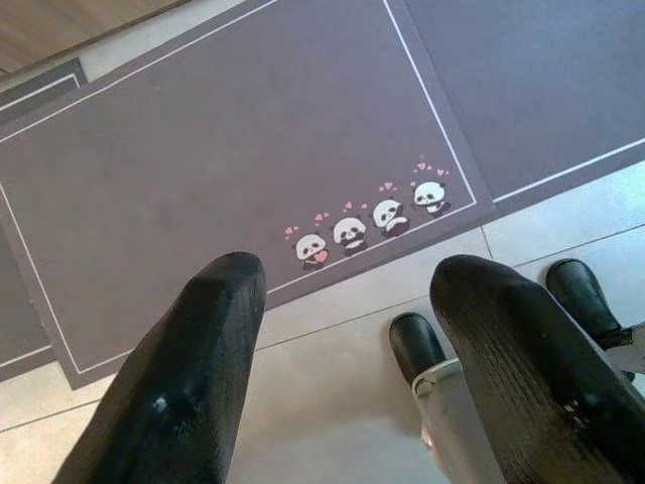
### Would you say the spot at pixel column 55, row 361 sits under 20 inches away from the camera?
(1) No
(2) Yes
1

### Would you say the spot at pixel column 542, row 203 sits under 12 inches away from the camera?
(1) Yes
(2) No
2

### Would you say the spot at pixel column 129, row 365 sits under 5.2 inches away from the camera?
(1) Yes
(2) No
1

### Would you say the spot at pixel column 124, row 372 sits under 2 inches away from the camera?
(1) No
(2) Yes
1

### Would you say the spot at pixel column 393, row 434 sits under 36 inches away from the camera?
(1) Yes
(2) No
1

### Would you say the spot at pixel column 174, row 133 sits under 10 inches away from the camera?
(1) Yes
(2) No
2

